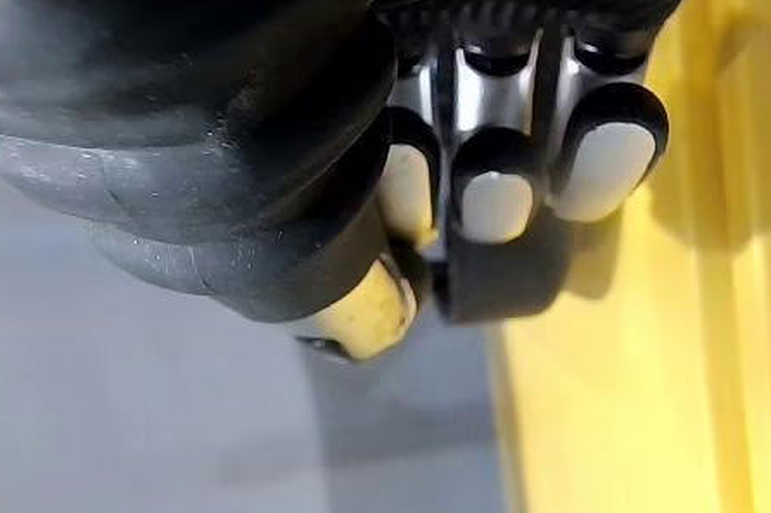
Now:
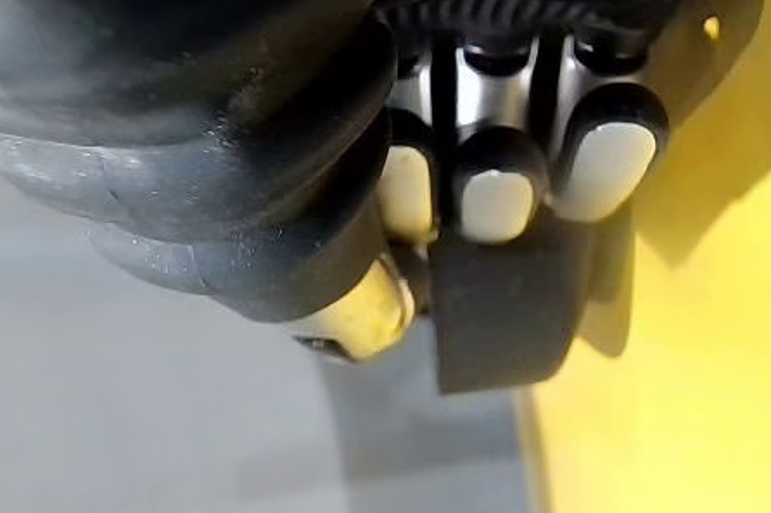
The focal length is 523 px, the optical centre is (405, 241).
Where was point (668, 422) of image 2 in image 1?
[604, 338]
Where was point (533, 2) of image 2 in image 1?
on the gripper
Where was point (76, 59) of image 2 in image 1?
on the gripper
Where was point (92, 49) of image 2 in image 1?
on the gripper
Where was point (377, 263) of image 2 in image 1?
on the gripper
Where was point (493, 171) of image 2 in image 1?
moved
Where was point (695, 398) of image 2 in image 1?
[621, 312]
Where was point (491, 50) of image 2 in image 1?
on the gripper
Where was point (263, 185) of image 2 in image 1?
on the gripper
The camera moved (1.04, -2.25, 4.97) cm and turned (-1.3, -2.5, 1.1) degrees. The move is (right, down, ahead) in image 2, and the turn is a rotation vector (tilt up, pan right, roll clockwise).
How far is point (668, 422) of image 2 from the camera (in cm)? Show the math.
Same point in image 1: (604, 338)
Lens distortion: small
Without the rotation = (604, 338) rotated by (1.3, 2.5, -1.1) degrees = (631, 323)
Shift in y = 323 - 422 = -99 px
Pixels from centre = 323 - 241 = 82 px
Depth = (focal length * move down - pixels from centre * move ahead) / shift = (523 * (-2.25) - 82 * 4.97) / (-99) = (-1176.75 - 407.54) / (-99) = -1584.29 / (-99) = 16.0 cm
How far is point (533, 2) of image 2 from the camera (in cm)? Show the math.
Same point in image 1: it moves with the camera, so can't triangulate
Depth by eye ≈ 9.1 cm
